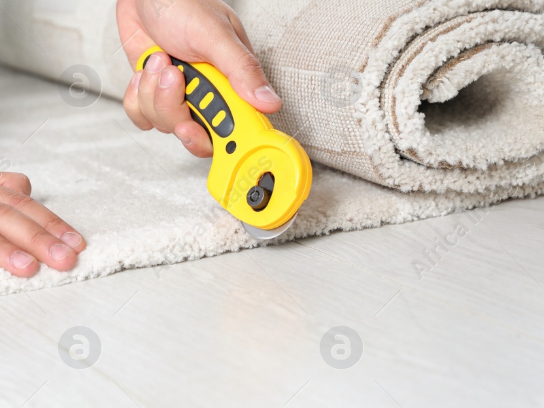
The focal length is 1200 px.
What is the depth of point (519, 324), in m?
0.780
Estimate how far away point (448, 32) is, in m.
0.891
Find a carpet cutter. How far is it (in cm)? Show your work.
Pixel: (244, 152)
Edges: (156, 46), (289, 225)
Size in pixels = √((289 − 156)² + (225 − 46)²) = 223 px
Actual size ≈ 16.4 cm
Distance = focal length × actual size ÷ size in pixels = 1200 × 16.4 ÷ 223 = 88.3 cm
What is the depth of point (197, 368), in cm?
74.8
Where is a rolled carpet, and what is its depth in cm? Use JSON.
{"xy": [350, 56], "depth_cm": 92.3}
